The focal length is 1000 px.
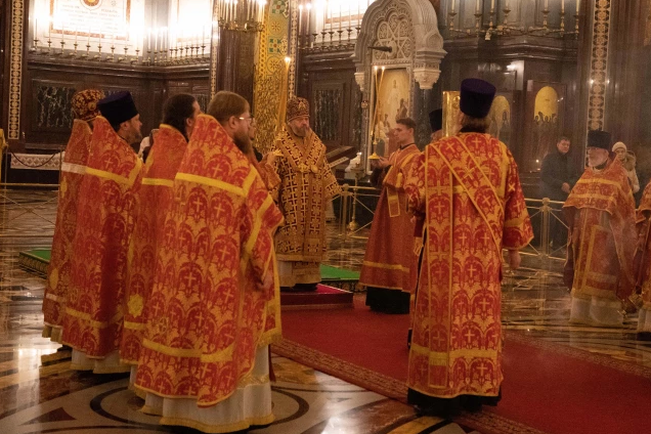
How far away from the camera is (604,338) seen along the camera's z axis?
7.61 meters

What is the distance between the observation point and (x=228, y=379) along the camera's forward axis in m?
4.51

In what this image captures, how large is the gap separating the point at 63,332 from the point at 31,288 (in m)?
3.23

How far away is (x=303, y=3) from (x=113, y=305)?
13791 mm

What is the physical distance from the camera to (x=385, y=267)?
8.21 m

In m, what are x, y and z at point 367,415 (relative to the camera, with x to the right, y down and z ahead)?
(0.22, 1.03, 5.21)

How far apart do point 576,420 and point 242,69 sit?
10092 mm

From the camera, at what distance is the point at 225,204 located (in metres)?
4.51

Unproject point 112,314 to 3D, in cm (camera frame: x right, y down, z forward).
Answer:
(-123, 56, 585)

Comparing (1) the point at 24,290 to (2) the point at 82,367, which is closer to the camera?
(2) the point at 82,367

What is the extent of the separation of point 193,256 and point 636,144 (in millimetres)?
10208

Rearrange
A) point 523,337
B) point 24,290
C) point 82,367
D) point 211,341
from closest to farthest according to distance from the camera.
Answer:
point 211,341 → point 82,367 → point 523,337 → point 24,290

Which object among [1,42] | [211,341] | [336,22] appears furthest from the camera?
[1,42]

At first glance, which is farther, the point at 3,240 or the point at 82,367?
the point at 3,240

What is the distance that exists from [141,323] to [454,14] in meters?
10.4

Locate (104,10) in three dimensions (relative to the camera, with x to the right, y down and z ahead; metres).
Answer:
(-5.15, -4.82, 23.38)

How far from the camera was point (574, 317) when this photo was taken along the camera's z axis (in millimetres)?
8281

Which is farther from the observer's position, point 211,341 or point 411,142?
point 411,142

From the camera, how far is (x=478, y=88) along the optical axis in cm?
516

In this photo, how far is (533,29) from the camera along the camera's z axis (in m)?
13.7

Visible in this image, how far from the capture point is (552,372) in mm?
6294

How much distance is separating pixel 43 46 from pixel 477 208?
19.3m

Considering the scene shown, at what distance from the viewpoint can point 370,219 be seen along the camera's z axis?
15.0 metres
